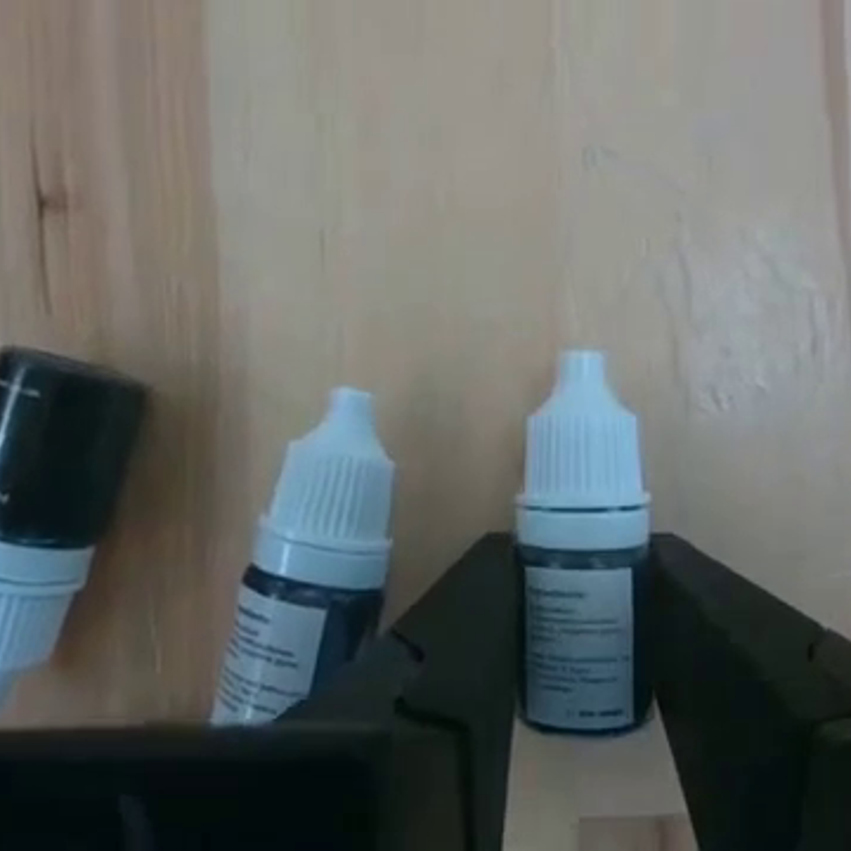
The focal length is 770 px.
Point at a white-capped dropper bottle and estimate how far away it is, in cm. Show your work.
Location: (317, 575)
Edge pixels: (253, 549), (385, 578)
Size in pixels = sqrt((385 - 253)^2 + (578 - 549)^2) = 135 px
True size: about 1.7 cm
Distance = focal length * true size / size in pixels = 770 * 1.7 / 135 = 9.7 cm
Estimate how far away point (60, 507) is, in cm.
9.8
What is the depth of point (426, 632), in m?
0.074
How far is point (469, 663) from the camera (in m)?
0.068
